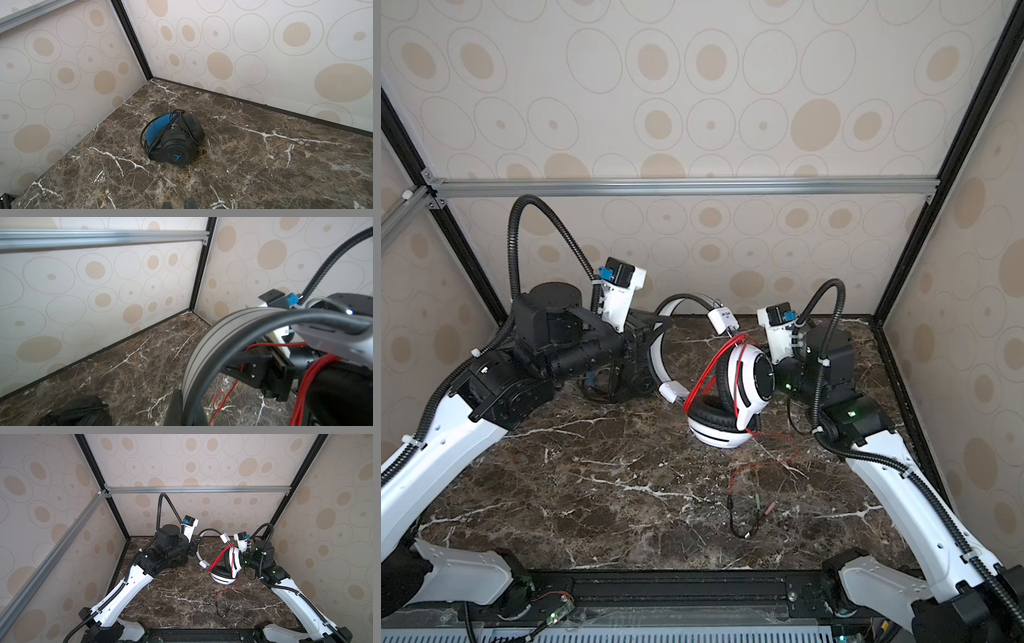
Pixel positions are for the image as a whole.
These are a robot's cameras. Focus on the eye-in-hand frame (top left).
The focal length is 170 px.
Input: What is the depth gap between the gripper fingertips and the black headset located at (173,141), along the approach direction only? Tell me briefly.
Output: 29.8cm.
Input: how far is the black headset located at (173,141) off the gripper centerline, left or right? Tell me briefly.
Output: Probably 1.1cm left.
